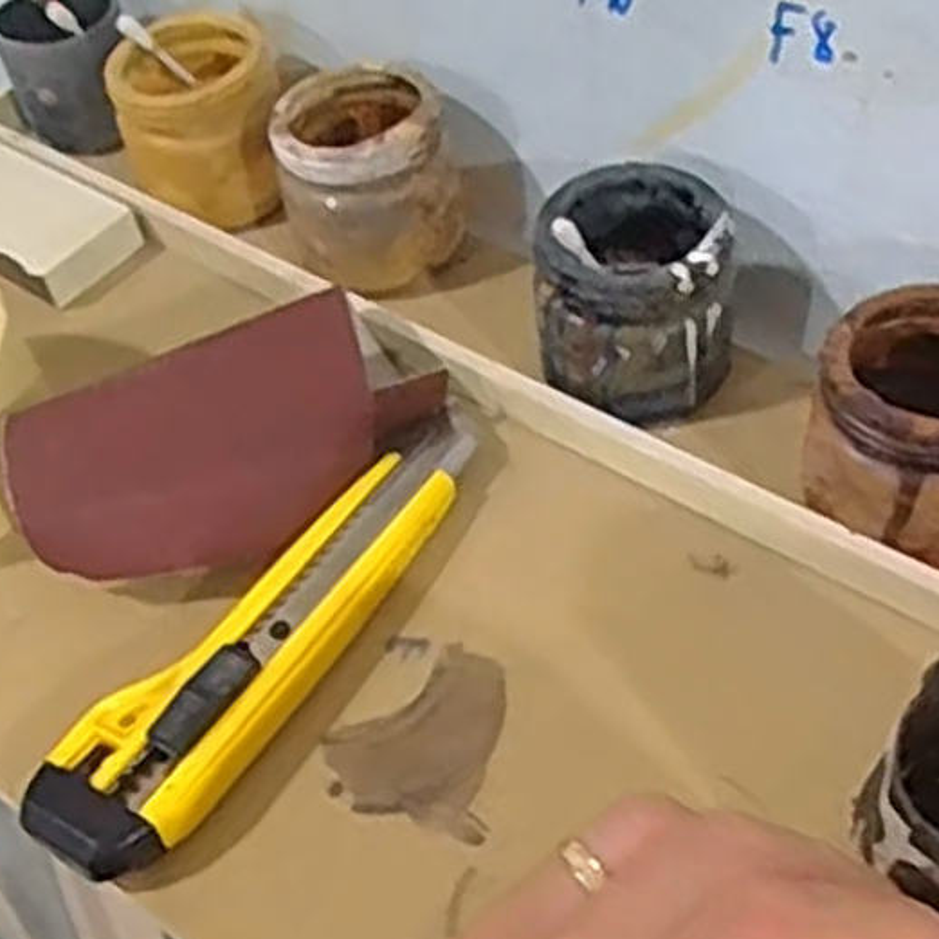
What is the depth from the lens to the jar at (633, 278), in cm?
39.9
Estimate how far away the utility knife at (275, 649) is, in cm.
36.2
